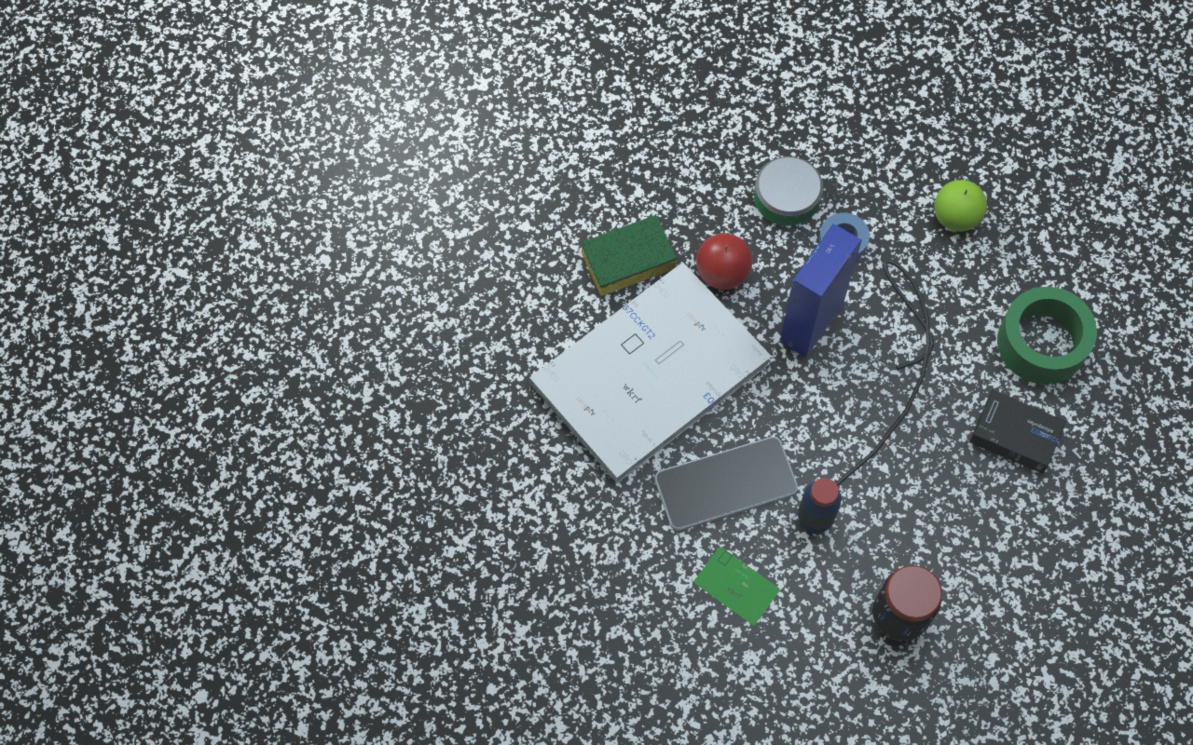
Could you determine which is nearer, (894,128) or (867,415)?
(867,415)

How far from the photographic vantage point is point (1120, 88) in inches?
84.38

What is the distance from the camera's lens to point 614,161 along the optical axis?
2114 millimetres

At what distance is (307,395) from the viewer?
199.7 centimetres

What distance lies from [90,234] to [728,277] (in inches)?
31.89

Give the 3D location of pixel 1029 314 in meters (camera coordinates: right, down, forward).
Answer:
(0.530, -0.071, 2.012)

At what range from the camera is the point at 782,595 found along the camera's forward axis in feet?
6.202

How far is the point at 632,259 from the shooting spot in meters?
2.026

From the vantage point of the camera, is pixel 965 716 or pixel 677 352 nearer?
pixel 965 716

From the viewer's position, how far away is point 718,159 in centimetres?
211.3

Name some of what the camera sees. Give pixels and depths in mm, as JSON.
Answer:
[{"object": "box", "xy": [1018, 431], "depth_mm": 1934}]

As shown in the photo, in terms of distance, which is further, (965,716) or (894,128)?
(894,128)

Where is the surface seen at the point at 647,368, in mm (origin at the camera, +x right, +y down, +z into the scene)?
(61, -5, 1977)

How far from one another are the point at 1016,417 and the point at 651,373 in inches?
17.12

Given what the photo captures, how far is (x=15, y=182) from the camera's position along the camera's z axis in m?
2.118

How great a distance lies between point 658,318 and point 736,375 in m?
0.120

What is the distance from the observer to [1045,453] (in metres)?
1.923

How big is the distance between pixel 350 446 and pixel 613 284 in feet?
1.233
